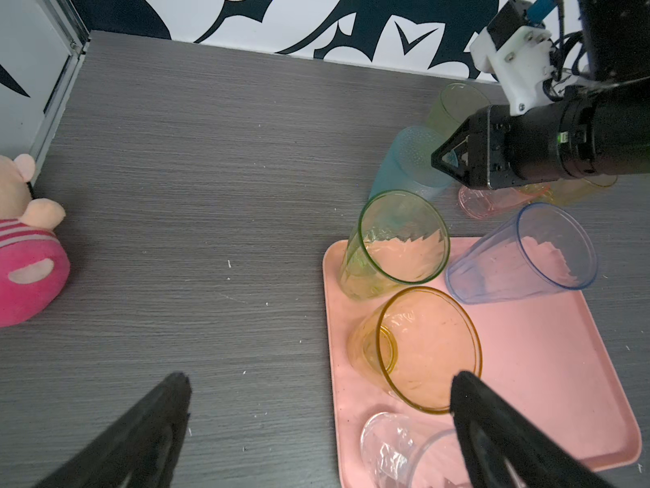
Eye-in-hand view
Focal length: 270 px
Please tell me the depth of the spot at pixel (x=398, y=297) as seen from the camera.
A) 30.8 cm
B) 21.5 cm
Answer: B
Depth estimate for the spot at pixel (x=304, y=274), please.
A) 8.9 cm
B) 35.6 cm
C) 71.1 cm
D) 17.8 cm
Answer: B
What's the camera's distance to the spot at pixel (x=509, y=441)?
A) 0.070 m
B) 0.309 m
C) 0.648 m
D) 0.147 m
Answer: A
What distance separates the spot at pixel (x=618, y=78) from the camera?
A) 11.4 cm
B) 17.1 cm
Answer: B
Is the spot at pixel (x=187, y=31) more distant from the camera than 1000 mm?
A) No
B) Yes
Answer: A
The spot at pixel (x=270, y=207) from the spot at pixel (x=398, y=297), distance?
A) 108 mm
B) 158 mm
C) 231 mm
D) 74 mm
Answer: C
